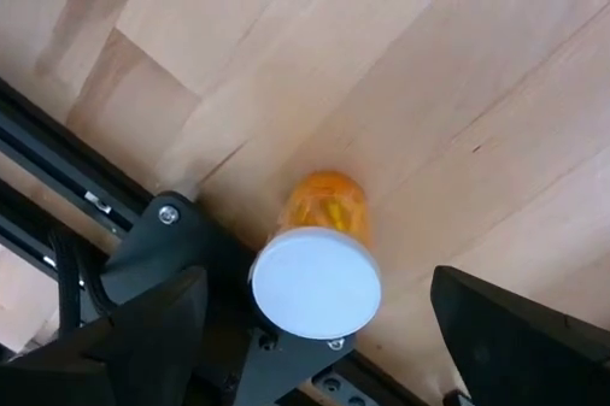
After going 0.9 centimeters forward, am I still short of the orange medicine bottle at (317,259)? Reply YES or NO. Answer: YES
